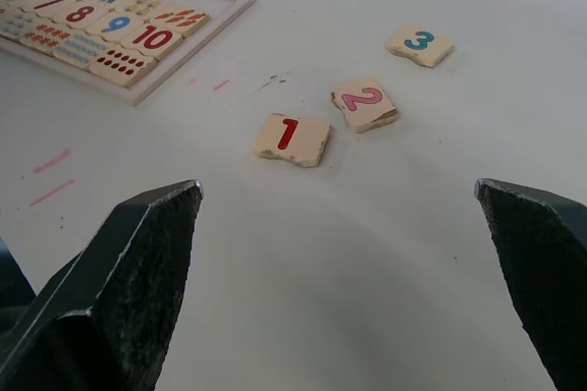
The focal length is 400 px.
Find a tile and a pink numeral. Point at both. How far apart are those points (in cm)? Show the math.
Tile: at (297, 140), depth ~ 20.7 cm
Pink numeral: at (376, 96), depth ~ 22.5 cm
Offset across the image ~ 5.1 cm
Depth offset = 22.5 - 20.7 = 1.8 cm
Distance = sqrt(offset across the image**2 + depth offset**2) = sqrt(5.1**2 + 1.8**2) = 5.4 cm
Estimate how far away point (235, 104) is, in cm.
23.3
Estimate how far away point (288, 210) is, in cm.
18.4
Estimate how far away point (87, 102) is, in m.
0.241
